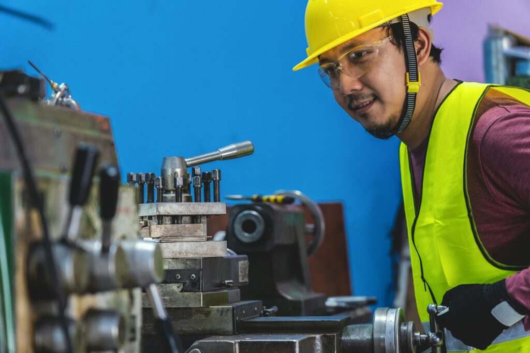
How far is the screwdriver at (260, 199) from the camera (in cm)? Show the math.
Opposite edges: (225, 198), (294, 199)
Physical span across the line of sight: about 14.9 cm
Span in the image = sqrt((294 - 225)^2 + (199 - 198)^2) = 69 px
Focal length: about 1250 px
Distance from the camera = focal length * physical span / span in the image = 1250 * 14.9 / 69 = 269.9 cm
